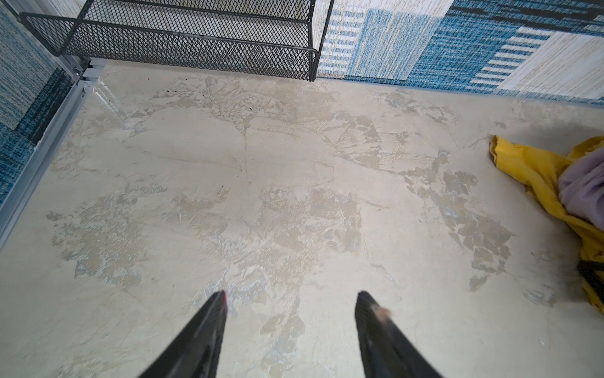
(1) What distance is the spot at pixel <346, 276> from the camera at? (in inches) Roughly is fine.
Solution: about 10 in
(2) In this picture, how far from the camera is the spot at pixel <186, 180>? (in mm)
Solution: about 297 mm
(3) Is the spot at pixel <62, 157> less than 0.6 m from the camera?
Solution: yes
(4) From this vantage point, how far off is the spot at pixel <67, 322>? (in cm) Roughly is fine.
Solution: about 22 cm
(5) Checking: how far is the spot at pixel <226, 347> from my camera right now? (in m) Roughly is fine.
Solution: about 0.22 m
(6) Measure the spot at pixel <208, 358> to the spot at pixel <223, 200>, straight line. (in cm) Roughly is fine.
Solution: about 23 cm
